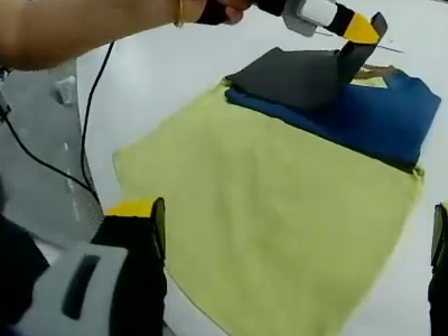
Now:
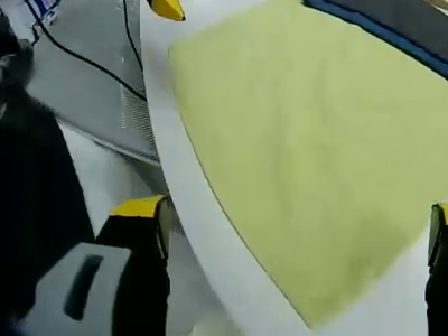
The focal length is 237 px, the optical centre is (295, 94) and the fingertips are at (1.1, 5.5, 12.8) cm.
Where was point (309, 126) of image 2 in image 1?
[251, 227]
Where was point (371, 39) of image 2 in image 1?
[293, 131]
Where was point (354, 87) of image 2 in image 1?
[283, 185]
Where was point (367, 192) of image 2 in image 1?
[312, 272]
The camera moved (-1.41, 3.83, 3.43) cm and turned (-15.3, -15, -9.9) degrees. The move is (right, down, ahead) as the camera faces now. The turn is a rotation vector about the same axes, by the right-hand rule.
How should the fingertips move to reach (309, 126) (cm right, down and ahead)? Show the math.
Match in image 1: (251, 227)
Lens distortion: too large to triangulate
Depth by eye: about 19.8 cm
Right of the camera = (x - centre x) * depth / focal length = (309 - 295) * 19.8 / 237 = 1.2 cm
Down from the camera = (y - centre y) * depth / focal length = (126 - 94) * 19.8 / 237 = 2.7 cm
Offset = (right, down, depth) - fingertips = (1.2, 2.7, 19.8) - (1.1, 5.5, 12.8) = (0.1, -2.8, 7.0) cm
Between the fingers? no
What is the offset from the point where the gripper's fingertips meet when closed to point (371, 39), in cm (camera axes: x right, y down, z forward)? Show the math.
Match in image 1: (293, 131)
Lens distortion: too large to triangulate
Depth by eye: about 26.4 cm
Right of the camera: about 9.0 cm
Down from the camera: about -6.5 cm
Offset = (right, down, depth) - fingertips = (9.0, -6.5, 26.4) - (1.1, 5.5, 12.8) = (7.9, -12.0, 13.6) cm
Between the fingers? no
